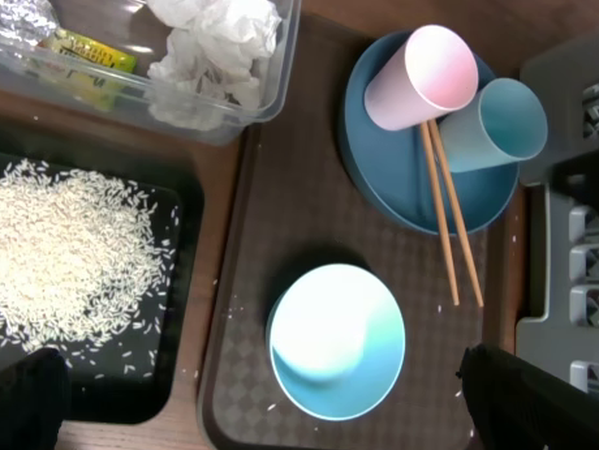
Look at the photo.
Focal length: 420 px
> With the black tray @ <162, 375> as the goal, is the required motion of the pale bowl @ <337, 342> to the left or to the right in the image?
left
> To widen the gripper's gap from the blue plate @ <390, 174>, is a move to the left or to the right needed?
left
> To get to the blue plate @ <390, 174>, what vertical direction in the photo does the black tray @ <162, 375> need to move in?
up
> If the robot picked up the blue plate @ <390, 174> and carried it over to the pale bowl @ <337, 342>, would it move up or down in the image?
down
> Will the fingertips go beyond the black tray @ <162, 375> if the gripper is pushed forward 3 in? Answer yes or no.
No.
